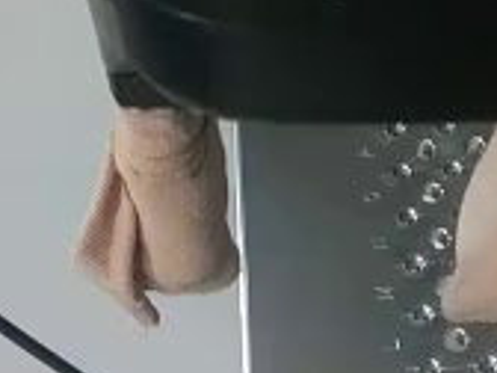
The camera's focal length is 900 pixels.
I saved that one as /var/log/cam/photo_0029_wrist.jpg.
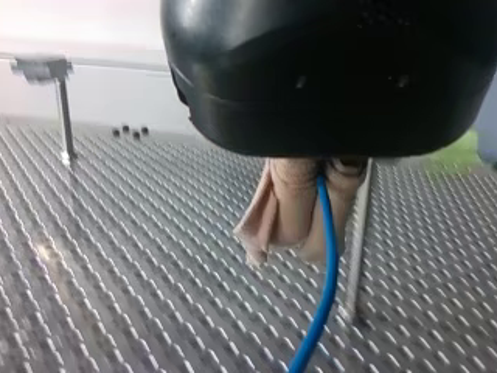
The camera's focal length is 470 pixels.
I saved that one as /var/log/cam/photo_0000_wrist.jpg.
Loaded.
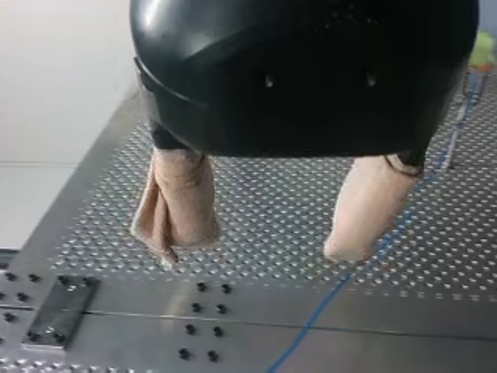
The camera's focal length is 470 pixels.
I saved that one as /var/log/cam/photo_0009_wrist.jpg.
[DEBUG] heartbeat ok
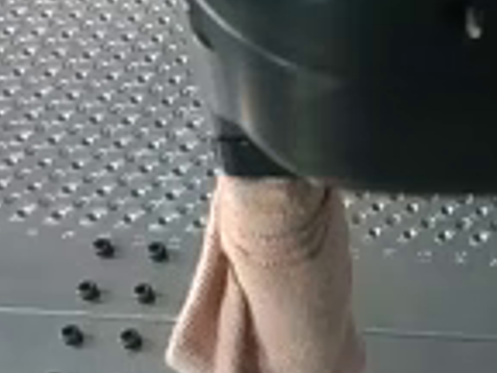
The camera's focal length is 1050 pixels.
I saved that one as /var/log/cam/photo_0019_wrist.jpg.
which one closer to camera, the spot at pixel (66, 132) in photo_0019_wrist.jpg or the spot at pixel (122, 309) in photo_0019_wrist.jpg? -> the spot at pixel (122, 309) in photo_0019_wrist.jpg
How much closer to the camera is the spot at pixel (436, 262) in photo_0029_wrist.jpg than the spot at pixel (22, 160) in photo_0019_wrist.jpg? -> 0.345 m
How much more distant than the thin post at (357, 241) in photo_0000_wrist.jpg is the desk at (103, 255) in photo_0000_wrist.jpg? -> 0.086 m
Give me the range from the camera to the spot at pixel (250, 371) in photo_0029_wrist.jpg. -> 0.308 m
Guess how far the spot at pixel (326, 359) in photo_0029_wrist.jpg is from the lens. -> 0.308 m
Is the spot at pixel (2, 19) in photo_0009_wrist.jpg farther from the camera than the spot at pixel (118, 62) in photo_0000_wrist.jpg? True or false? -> true
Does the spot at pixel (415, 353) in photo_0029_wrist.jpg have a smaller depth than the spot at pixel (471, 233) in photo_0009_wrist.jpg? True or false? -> true
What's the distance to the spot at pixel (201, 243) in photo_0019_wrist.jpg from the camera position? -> 0.614 m
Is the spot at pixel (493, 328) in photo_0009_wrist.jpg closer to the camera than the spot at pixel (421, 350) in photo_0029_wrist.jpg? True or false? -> false
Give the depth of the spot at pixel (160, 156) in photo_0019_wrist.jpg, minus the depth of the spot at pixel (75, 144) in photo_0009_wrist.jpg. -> -1.206 m
